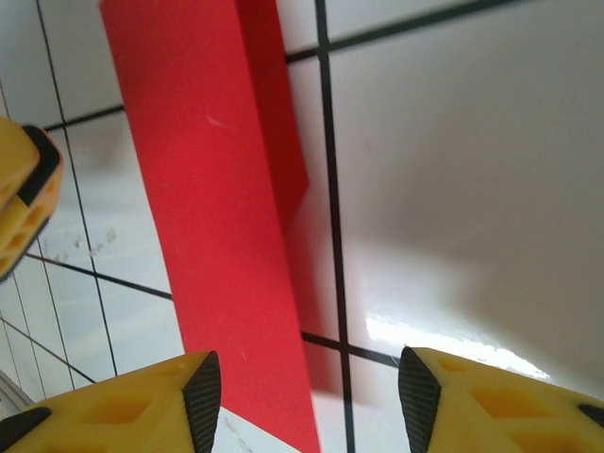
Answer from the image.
Which ways, and how much each, should the gripper shift so its fingertips land on the red paper sheet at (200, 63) (mm)? Leave out the unit. Count right and down and forward as positive. -> [-39, -67, +77]
